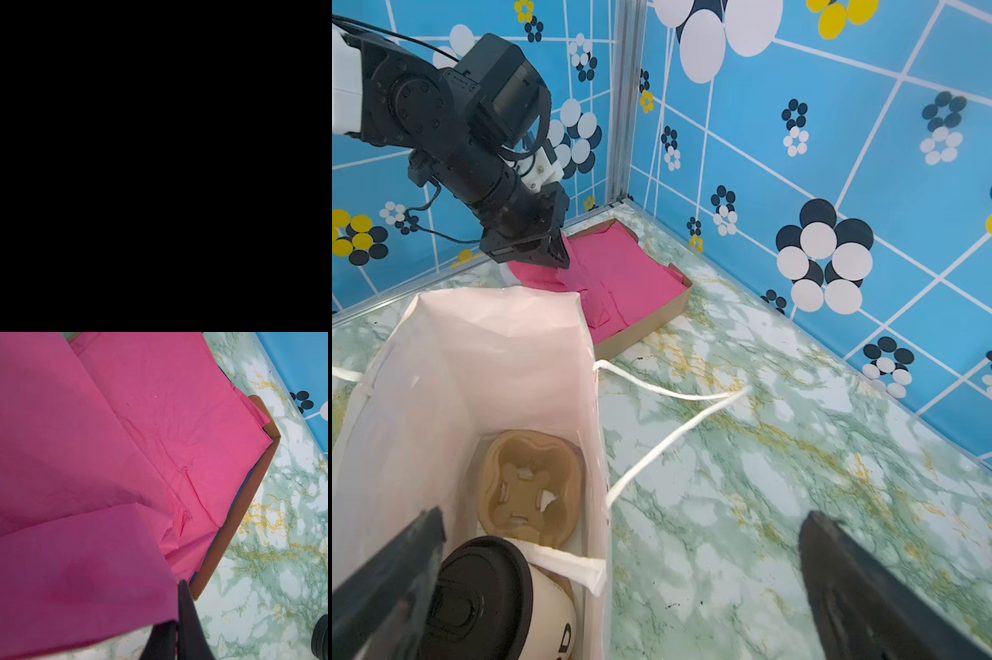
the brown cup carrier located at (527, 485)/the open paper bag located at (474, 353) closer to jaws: open paper bag
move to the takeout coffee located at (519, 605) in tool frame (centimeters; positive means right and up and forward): -6.6, -18.6, +7.9
